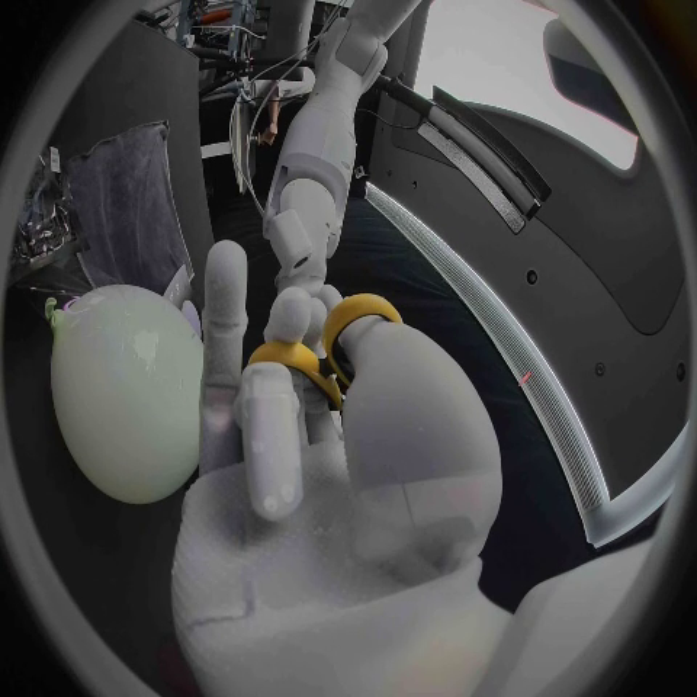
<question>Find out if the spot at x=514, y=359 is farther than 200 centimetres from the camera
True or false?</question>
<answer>false</answer>
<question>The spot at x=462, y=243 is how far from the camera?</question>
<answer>130.4 centimetres</answer>
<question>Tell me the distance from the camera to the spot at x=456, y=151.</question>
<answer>33.9 centimetres</answer>
